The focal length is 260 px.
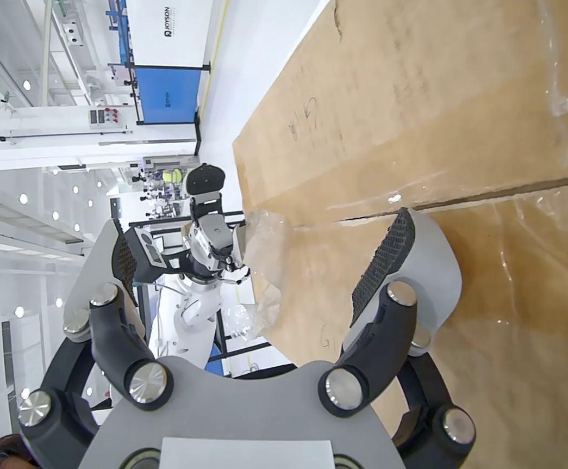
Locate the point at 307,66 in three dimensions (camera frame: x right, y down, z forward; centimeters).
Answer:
(1.6, -11.5, 16.9)

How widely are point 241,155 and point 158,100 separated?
4.089 meters

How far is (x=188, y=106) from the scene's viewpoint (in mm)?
3767

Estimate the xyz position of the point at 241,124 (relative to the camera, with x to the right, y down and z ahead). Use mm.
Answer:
(-449, -1094, 2485)

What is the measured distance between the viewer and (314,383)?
0.217 ft

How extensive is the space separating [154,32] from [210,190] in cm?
337.4

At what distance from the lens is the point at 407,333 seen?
7.2cm

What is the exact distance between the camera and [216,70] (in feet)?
9.600

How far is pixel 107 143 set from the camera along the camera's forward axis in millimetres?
2954

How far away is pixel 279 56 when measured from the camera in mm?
1676

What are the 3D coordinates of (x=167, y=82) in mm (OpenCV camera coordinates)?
(-1617, -2077, 3214)

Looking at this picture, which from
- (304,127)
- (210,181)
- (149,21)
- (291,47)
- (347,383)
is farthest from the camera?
(149,21)

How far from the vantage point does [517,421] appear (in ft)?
0.337

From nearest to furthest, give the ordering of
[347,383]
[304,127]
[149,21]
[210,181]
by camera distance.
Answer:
[347,383] < [304,127] < [210,181] < [149,21]

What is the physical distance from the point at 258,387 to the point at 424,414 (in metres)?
0.048

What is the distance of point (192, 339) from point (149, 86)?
3895 mm

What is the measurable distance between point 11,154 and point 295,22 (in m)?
3.444

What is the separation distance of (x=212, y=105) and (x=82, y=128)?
1.623 m

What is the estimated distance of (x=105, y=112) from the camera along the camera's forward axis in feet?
9.384

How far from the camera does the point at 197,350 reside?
0.454 m

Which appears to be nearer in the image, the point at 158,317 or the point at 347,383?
the point at 347,383

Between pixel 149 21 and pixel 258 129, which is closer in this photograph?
pixel 258 129

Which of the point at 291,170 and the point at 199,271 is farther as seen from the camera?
the point at 199,271
